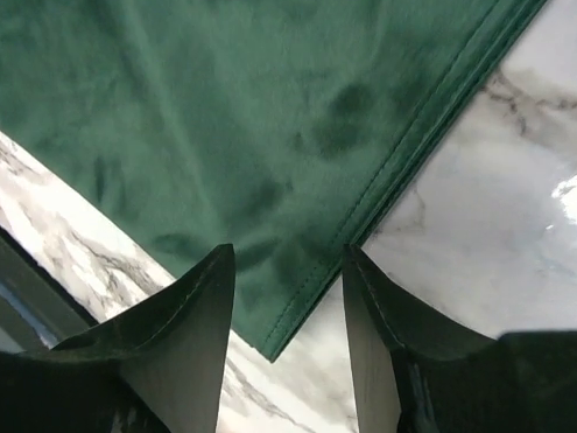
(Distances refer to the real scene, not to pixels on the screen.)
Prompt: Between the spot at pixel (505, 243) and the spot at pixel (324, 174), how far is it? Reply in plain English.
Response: Somewhere around 5.8 centimeters.

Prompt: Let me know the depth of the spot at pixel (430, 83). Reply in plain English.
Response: The spot at pixel (430, 83) sits about 11.6 centimeters away.

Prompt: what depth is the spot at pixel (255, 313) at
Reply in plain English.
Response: Somewhere near 19.2 centimeters.

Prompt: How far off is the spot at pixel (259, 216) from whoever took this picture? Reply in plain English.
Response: That's 16.8 centimeters.

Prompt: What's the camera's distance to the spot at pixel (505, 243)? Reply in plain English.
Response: Looks like 13.3 centimeters.

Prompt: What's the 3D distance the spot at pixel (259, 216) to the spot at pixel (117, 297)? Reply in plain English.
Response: 14.7 centimeters

